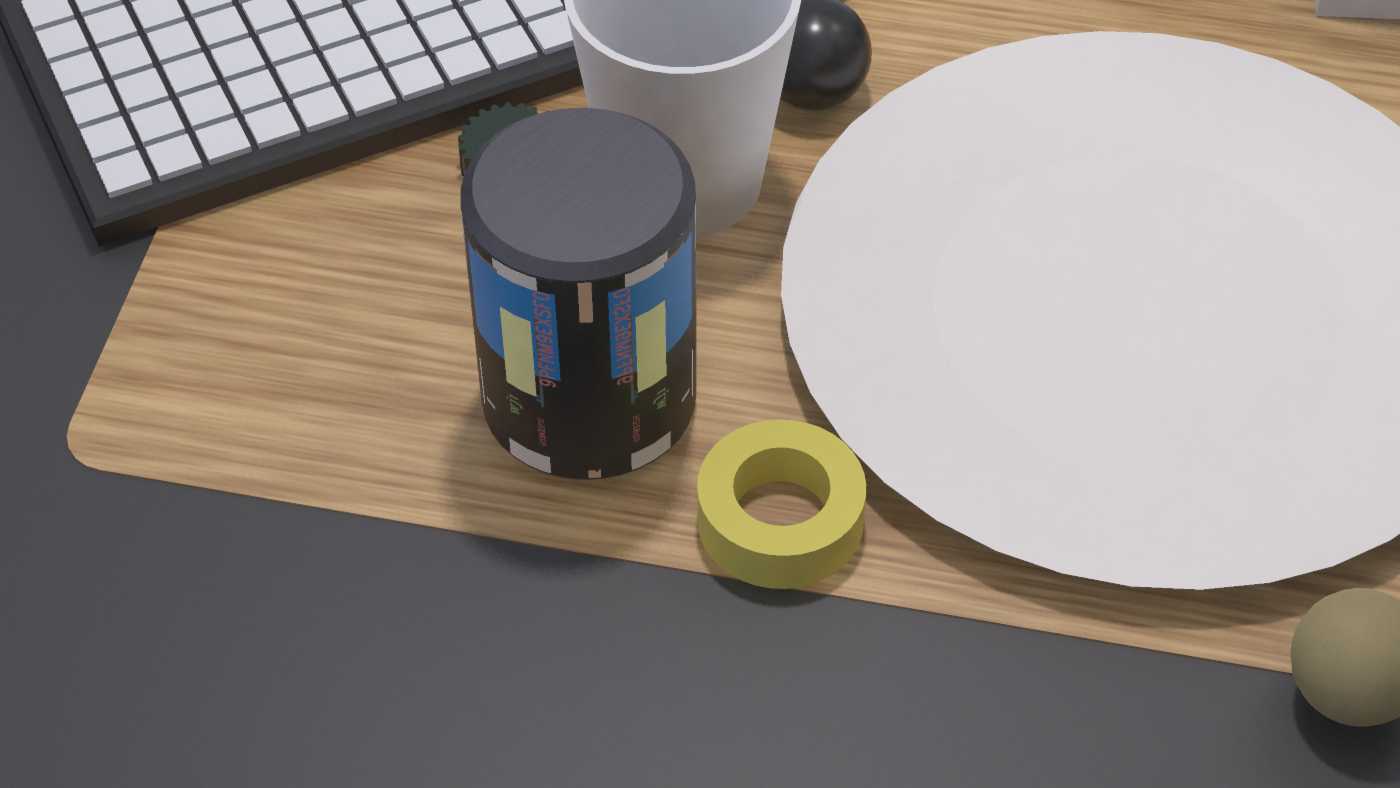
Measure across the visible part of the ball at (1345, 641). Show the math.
Real size ≈ 4.1 cm
Endpoints: (1345, 590), (1345, 723)
Size in pixels = 723 - 590 = 133 px
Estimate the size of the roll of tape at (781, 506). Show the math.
Real size ≈ 5.8 cm
Endpoints: (781, 420), (781, 588)
Size in pixels = 588 - 420 = 168 px
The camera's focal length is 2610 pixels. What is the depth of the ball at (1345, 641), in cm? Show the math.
Distance = focal length × real size / size in pixels = 2610 × 4.1 / 133 = 80.5 cm
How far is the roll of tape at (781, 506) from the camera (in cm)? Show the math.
Distance = focal length × real size / size in pixels = 2610 × 5.8 / 168 = 90.1 cm
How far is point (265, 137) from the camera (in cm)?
95.9
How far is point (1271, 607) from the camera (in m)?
0.851
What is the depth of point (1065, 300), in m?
0.927
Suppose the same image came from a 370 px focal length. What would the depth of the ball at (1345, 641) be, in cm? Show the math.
Distance = focal length × real size / size in pixels = 370 × 4.1 / 133 = 11.4 cm
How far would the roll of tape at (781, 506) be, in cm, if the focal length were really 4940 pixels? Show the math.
Distance = focal length × real size / size in pixels = 4940 × 5.8 / 168 = 170.5 cm
